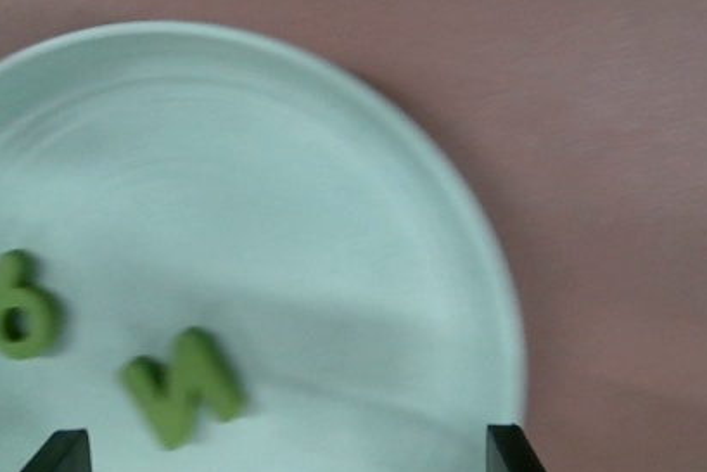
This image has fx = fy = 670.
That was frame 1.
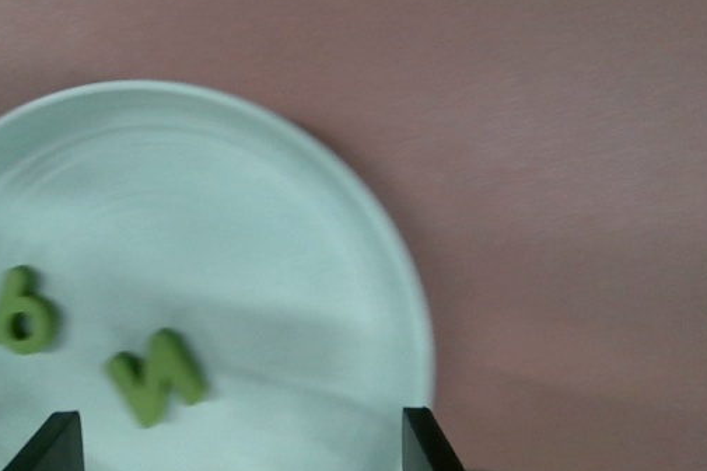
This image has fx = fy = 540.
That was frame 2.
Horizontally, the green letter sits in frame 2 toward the left.
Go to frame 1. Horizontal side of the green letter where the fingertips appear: right
